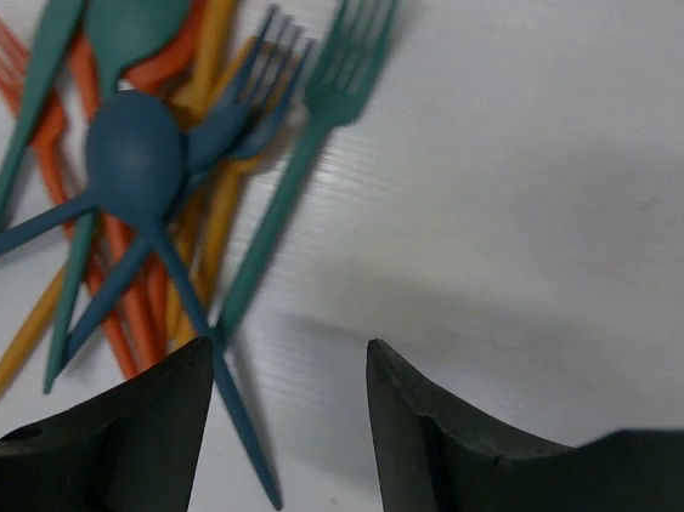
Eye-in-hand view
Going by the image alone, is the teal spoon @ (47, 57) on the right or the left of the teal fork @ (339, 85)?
left

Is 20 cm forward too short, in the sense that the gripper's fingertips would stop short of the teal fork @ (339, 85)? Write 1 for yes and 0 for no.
0

